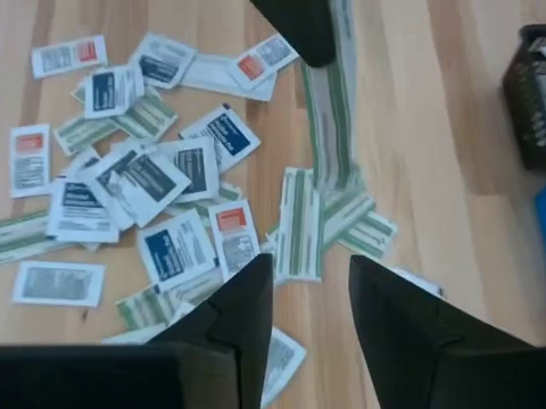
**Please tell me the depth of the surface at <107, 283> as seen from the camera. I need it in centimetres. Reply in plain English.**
About 27.4cm from the camera.

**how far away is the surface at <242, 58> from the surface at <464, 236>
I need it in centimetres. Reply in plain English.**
About 24.0cm, straight-line.

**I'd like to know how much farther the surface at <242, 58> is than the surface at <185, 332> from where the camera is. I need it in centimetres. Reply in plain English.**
That's about 26.8cm.

